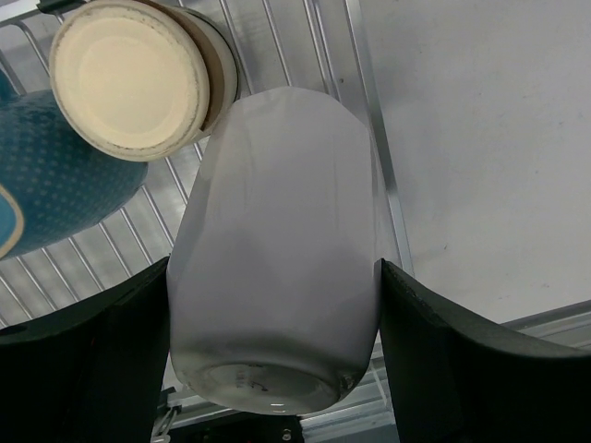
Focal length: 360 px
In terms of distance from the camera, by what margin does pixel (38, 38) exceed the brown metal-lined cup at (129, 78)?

10.6 centimeters

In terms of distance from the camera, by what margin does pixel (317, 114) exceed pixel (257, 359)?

4.8 centimeters

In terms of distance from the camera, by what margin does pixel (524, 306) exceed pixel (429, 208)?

4.9 centimeters

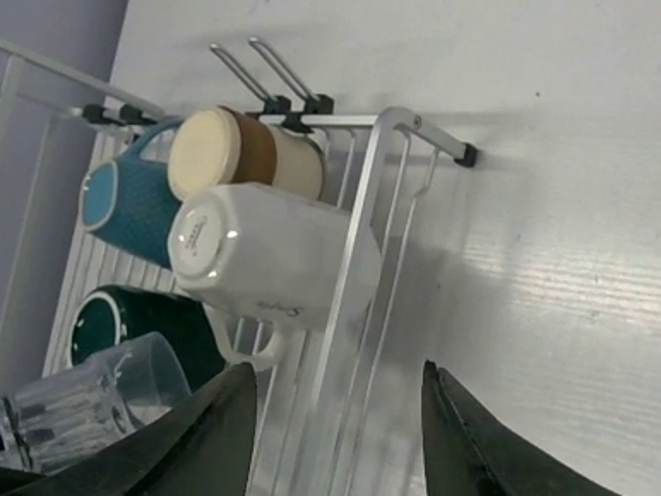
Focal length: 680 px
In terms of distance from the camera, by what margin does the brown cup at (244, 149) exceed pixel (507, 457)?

33.7 centimeters

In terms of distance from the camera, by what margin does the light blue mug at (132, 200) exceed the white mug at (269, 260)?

9.4 centimeters

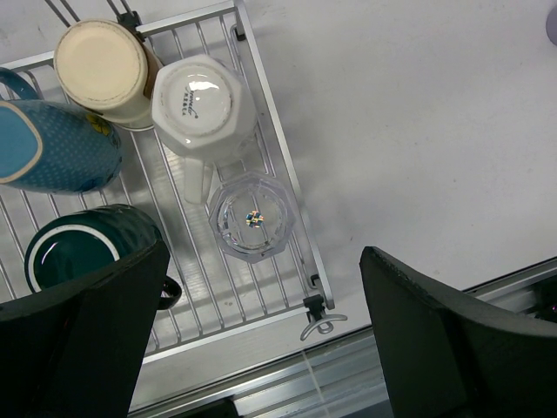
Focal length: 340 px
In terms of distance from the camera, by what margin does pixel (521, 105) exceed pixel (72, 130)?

15.5 centimeters

